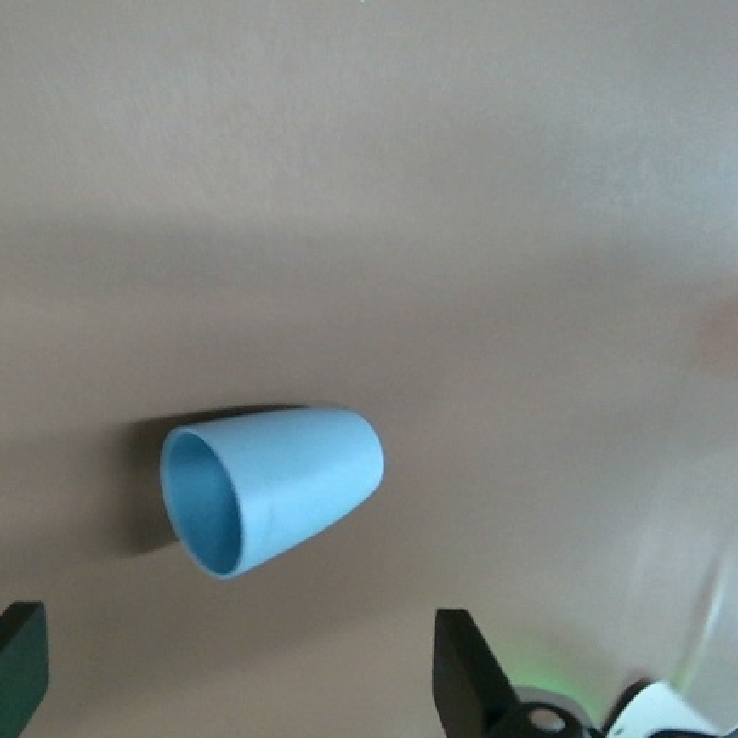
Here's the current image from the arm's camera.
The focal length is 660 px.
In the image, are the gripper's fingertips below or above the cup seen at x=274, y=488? below
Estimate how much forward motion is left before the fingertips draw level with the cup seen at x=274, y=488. 15.1 centimetres
